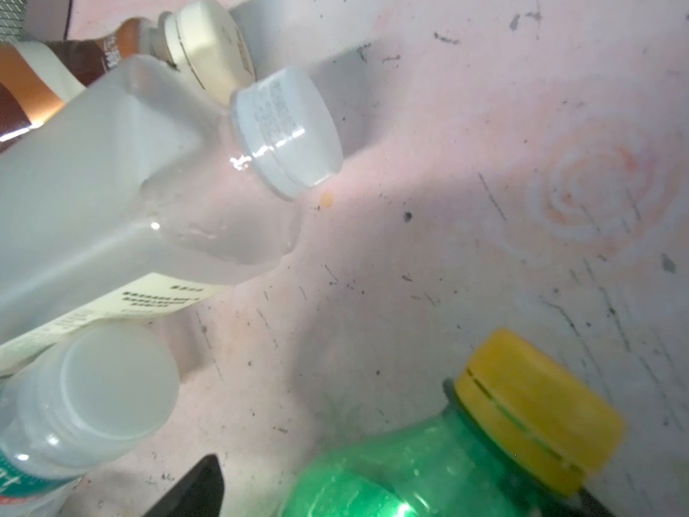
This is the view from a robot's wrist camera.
How far does the camera sit from the surface at column 223, row 218? No need to be exact.
10 cm
What depth does the camera see the surface at column 139, row 390 at? No need to be exact.
12 cm
The surface at column 655, row 205 — depth? No need to be exact.
9 cm
I need to know if the surface at column 655, row 253 is closer than 5 cm to the camera. True or false?
False
What is the distance between the camera and the surface at column 463, row 12? No need to be exact.
12 cm
What distance separates the surface at column 341, row 228 from the camera? No need to be exact.
13 cm
